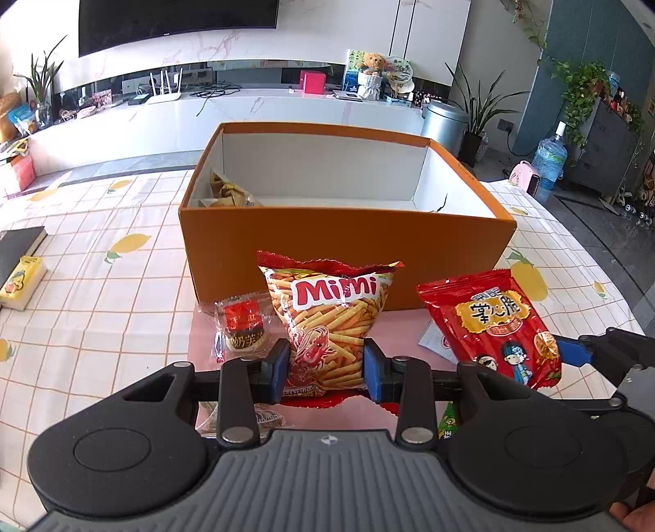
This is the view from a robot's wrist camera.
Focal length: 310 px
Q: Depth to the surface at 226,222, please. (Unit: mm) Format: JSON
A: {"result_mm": 202}
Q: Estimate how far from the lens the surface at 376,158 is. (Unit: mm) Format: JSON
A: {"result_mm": 401}
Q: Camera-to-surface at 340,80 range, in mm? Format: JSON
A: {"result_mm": 1618}
